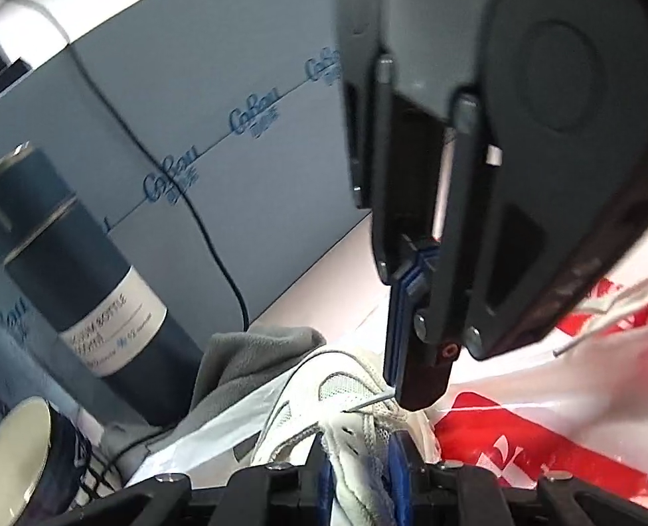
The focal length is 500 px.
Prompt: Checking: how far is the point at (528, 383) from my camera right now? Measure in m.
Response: I'd estimate 0.208 m.

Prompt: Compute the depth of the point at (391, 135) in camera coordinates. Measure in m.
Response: Its depth is about 0.134 m.

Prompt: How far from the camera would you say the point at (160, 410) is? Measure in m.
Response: 0.308 m, roughly.

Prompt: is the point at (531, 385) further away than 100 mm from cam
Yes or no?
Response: Yes.

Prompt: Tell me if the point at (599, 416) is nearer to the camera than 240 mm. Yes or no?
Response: Yes.

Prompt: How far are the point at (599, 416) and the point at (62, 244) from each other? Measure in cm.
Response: Straight line: 29.3 cm.

